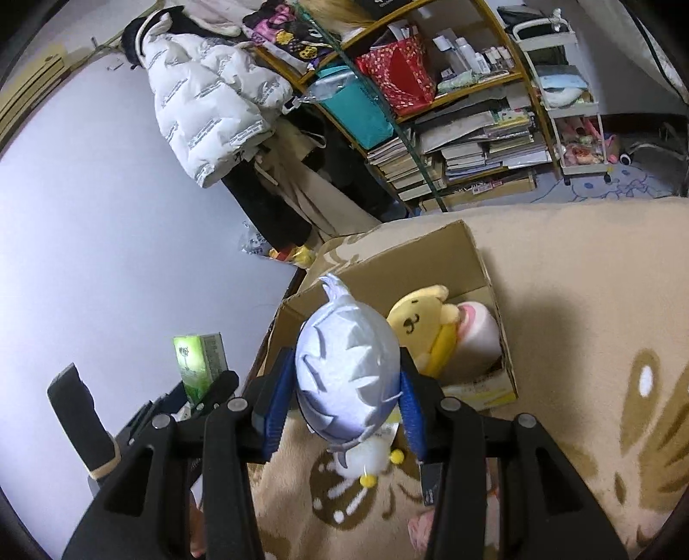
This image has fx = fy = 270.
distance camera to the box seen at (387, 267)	10.9 in
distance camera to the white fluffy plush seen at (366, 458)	8.7 in
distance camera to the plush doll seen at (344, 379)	3.4 in
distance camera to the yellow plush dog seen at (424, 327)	7.8 in
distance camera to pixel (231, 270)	46.5 in
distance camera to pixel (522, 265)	10.6 in
